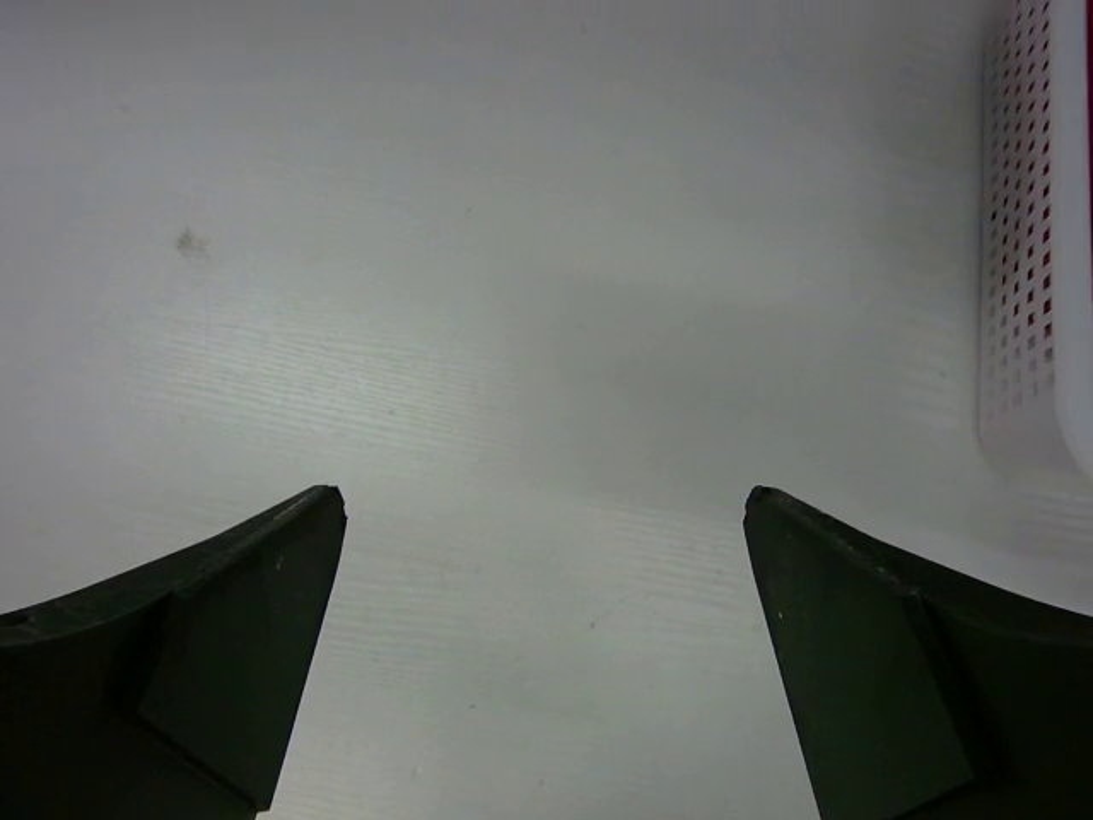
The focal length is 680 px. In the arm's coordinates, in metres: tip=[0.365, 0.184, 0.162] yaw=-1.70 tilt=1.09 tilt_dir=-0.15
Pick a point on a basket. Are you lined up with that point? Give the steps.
Basket: pixel (1037, 265)
Going straight down, the gripper lands at: (529, 535)
Gap right in the picture: about 0.206 m
Gap up in the picture: about 0.105 m
Picture right, in the arm's axes = (cos(yaw), sin(yaw)) = (cos(-1.70), sin(-1.70)) = (-0.129, -0.992)
Picture up, in the arm's axes = (-sin(yaw), cos(yaw)) = (0.992, -0.129)
Move = gap right * picture right + gap up * picture up = 0.206 * (-0.129, -0.992) + 0.105 * (0.992, -0.129) = (0.078, -0.218) m
New position = tip + move = (0.365, 0.184) + (0.078, -0.218) = (0.443, -0.034) m
Distance to move = sqrt(0.078^2 + (-0.218)^2) = 0.232 m
Lined up (within 0.02 m)? 0.232 >= 0.02, so no
